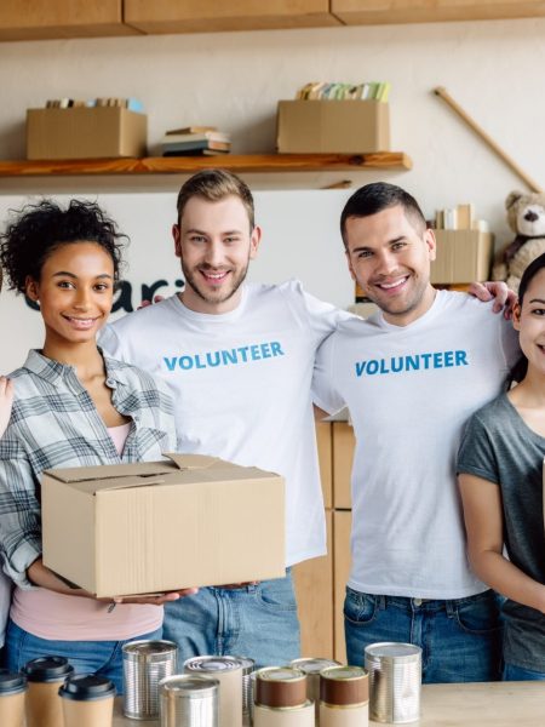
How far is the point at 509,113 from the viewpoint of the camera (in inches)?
163

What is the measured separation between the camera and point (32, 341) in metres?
3.61

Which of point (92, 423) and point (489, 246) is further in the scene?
point (489, 246)

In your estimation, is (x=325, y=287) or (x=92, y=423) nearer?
(x=92, y=423)

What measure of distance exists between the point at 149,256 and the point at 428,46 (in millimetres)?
1437

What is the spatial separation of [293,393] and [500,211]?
89.2 inches

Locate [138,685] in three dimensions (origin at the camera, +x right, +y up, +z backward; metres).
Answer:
(-0.18, -0.43, -1.46)

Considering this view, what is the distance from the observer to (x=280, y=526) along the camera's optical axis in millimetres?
1448

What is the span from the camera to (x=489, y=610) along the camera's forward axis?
1913mm

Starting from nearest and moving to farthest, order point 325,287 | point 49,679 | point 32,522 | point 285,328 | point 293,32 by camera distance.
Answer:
1. point 49,679
2. point 32,522
3. point 285,328
4. point 325,287
5. point 293,32

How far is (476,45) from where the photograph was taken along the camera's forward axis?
4.13 m

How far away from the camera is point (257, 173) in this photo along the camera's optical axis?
4.29m

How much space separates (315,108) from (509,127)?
77 centimetres

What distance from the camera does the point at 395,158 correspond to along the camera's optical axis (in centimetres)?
397

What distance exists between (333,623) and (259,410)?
1.39 meters

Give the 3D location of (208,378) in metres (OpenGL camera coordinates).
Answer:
(-0.12, -0.03, -2.05)

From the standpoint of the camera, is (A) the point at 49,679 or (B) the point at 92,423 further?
(B) the point at 92,423

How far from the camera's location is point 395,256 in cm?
200

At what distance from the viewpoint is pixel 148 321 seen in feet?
6.97

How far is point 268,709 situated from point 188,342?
0.89 meters

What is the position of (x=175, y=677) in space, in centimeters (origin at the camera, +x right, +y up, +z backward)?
(-12, -39, -136)

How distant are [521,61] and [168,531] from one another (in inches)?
127

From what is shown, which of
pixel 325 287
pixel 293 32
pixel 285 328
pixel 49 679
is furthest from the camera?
pixel 293 32
